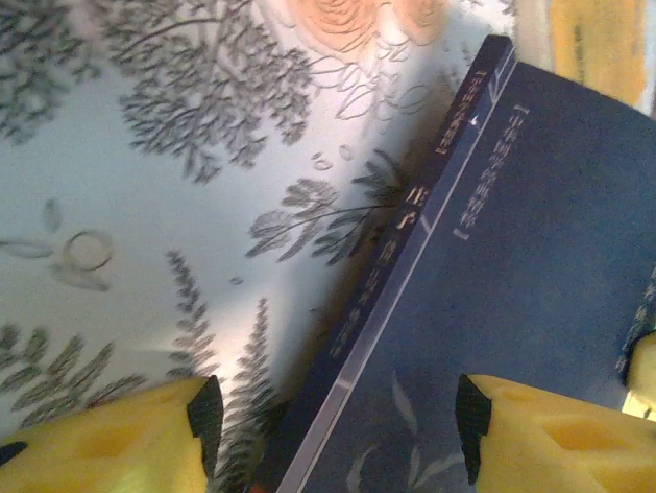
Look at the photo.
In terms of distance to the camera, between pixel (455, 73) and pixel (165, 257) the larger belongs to pixel (455, 73).
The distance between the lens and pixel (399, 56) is 0.129 m.
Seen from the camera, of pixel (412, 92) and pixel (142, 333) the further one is pixel (412, 92).
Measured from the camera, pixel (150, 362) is 0.086 m away.
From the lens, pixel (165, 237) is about 0.084 m away.
